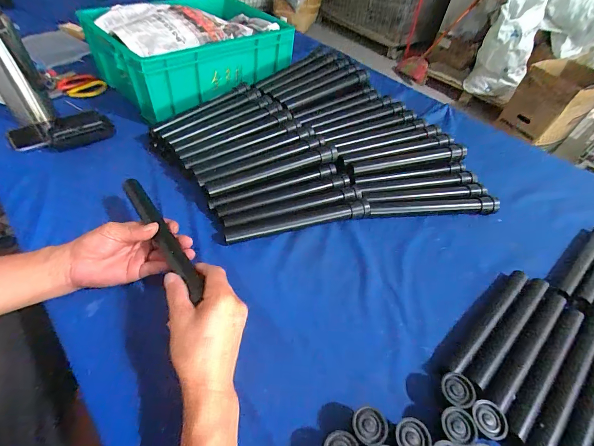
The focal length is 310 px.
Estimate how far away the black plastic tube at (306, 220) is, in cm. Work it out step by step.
Endpoints: (224, 236), (370, 206)
Physical size ≈ 25.0 cm
Size in pixels = sqrt((370 - 224)^2 + (236 - 206)^2) = 149 px
Distance from the camera = focal length * physical size / size in pixels = 310 * 25.0 / 149 = 52.0 cm
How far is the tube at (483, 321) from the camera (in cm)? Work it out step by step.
Endpoints: (522, 271), (451, 371)
Physical size ≈ 16.9 cm
Size in pixels = sqrt((522 - 451)^2 + (371 - 271)^2) = 123 px
Distance from the camera = focal length * physical size / size in pixels = 310 * 16.9 / 123 = 42.6 cm
